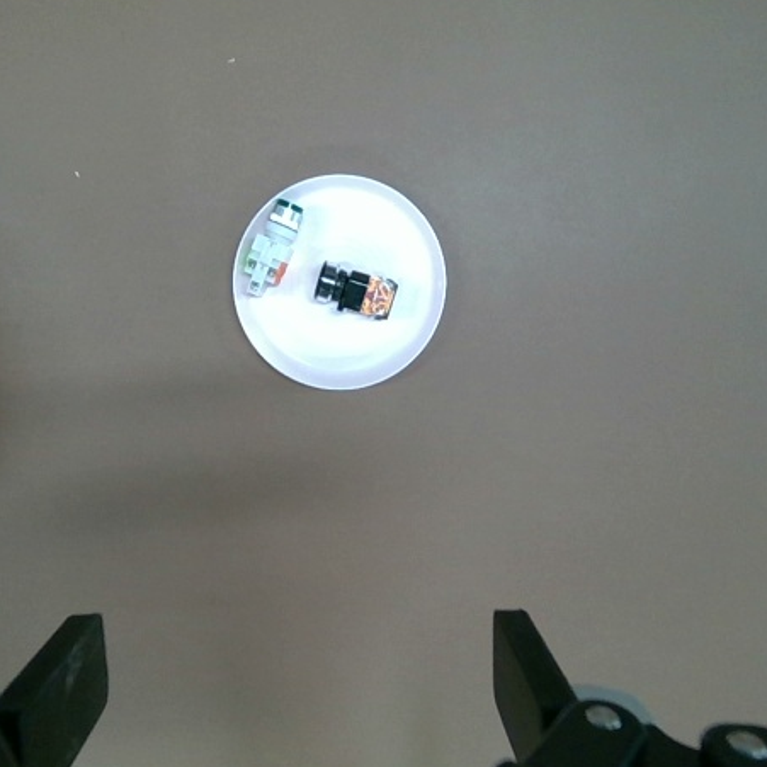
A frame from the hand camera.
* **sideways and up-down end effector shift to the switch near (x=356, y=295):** Right 1.0 inches, up 3.5 inches.
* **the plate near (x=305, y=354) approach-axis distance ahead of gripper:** 17.1 inches.
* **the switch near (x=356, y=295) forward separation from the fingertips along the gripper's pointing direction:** 16.0 inches.
